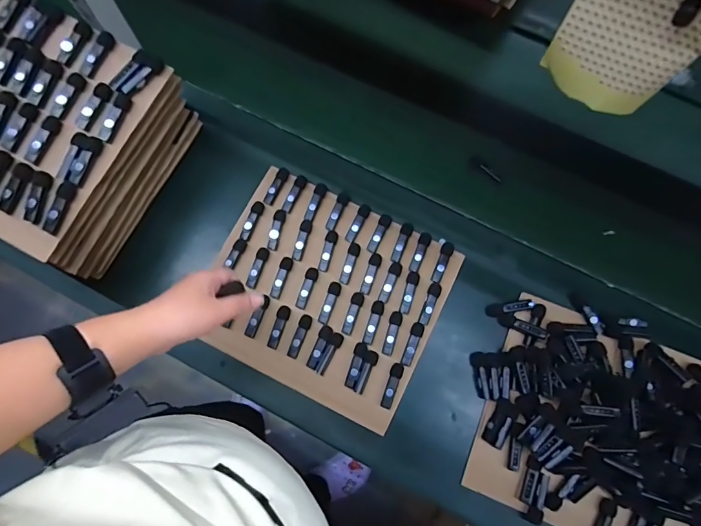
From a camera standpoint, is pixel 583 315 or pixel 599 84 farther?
pixel 583 315

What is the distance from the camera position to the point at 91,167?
52.2 cm

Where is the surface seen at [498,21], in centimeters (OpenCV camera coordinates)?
(27.6, -45.1, 77.1)

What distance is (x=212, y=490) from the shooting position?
0.32 m

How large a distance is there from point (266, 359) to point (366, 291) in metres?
0.18

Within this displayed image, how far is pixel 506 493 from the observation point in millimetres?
576

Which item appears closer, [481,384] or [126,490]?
[126,490]

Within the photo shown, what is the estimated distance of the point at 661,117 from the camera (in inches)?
31.40

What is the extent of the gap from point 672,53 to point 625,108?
0.187ft

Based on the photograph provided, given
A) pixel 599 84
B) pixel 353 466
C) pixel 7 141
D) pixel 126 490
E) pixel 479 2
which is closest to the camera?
pixel 126 490

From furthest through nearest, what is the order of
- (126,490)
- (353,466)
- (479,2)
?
(353,466) > (479,2) > (126,490)

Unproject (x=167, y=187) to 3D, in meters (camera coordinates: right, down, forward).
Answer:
(-0.302, -0.124, 0.684)

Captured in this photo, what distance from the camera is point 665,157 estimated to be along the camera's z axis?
0.81 meters

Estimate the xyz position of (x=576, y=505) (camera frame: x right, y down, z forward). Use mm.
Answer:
(315, 338, 577)

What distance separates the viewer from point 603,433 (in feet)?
1.86

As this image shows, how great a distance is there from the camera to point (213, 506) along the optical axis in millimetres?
305

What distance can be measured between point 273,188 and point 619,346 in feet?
1.90

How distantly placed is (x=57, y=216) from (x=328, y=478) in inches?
38.57

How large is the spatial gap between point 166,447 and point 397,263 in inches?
15.41

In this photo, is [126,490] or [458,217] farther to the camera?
[458,217]

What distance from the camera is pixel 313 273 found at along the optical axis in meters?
0.64

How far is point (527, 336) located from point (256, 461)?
421 mm

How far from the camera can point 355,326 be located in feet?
2.03
